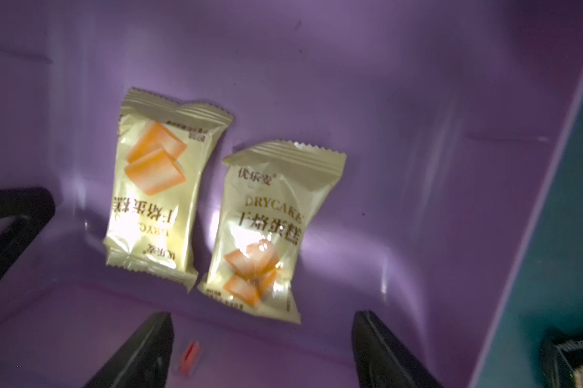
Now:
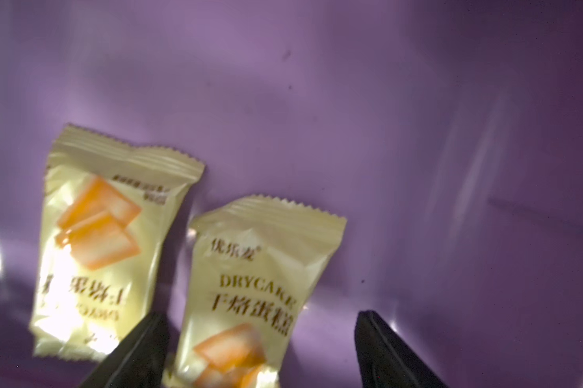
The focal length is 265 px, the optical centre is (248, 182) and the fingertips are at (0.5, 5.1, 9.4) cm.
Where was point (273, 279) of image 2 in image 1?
[286, 200]
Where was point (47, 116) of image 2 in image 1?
[118, 81]
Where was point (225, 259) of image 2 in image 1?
[249, 184]
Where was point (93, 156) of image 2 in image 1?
[151, 108]
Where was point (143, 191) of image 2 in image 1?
[188, 132]
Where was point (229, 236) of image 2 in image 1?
[252, 166]
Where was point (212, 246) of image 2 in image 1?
[239, 174]
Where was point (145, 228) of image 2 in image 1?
[189, 161]
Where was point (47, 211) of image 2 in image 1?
[120, 148]
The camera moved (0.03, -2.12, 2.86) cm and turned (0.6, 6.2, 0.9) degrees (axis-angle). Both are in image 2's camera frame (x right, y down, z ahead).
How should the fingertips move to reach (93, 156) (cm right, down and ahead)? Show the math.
Same point in image 1: (151, 108)
Lens distortion: small, but non-square pixels can throw off triangulation
Depth ≈ 10.1 cm
Right of the camera = (x - centre x) · depth / focal length = (93 - 248) · 10.1 / 265 = -5.9 cm
Down from the camera = (y - centre y) · depth / focal length = (156 - 182) · 10.1 / 265 = -1.0 cm
From the fingertips = (right, down, depth) - fingertips = (-5.9, -1.0, 10.1) - (0.5, 5.1, 9.4) = (-6.4, -6.1, 0.7) cm
Between the fingers? no
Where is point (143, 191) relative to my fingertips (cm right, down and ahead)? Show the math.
Same point in image 1: (188, 132)
Lens distortion: small, but non-square pixels can throw off triangulation
Depth ≈ 9.8 cm
Right of the camera = (x - centre x) · depth / focal length = (143 - 248) · 9.8 / 265 = -3.9 cm
Down from the camera = (y - centre y) · depth / focal length = (191 - 182) · 9.8 / 265 = 0.3 cm
From the fingertips = (right, down, depth) - fingertips = (-3.9, 0.3, 9.8) - (0.5, 5.1, 9.4) = (-4.4, -4.8, 0.4) cm
Between the fingers? no
